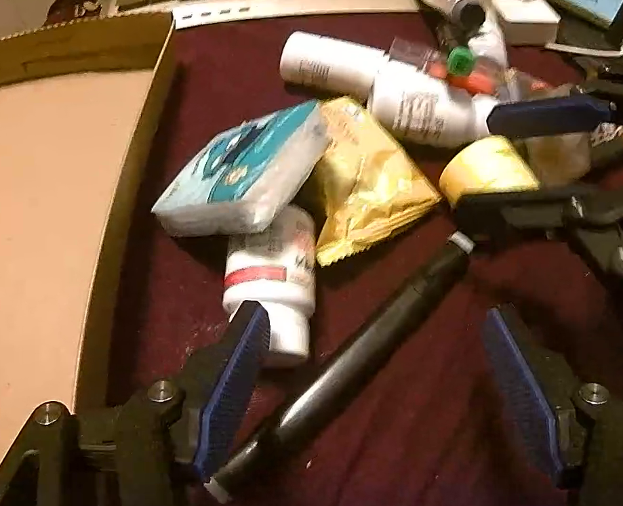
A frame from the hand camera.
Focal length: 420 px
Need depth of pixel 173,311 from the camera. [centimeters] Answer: 17.7
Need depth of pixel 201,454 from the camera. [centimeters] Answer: 7.3
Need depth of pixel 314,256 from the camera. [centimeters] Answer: 16.5
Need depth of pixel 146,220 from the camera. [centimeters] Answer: 19.7
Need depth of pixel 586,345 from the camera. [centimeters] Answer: 16.6
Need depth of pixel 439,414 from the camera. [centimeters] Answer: 15.6
